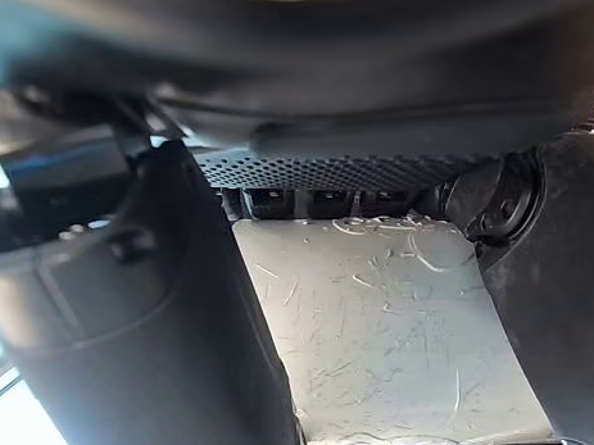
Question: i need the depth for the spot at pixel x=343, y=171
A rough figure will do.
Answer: 7 cm

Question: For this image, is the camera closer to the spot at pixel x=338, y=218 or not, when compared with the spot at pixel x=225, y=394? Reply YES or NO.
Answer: NO

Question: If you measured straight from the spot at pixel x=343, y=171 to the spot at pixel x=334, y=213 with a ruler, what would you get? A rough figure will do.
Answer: 2 cm

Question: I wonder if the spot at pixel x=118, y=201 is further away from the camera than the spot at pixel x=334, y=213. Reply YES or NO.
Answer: NO

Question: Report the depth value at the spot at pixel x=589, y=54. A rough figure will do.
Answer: 5 cm

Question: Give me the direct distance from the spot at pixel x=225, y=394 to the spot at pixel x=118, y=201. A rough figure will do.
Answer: 3 cm

